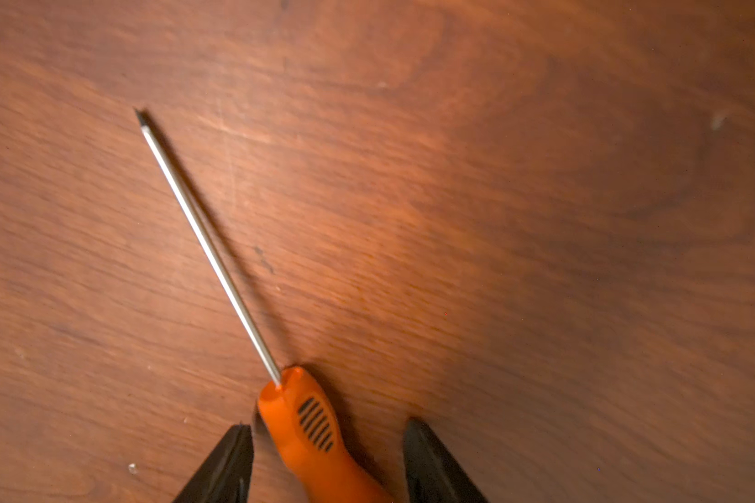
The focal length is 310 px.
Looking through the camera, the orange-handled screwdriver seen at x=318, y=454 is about 81 millimeters away.
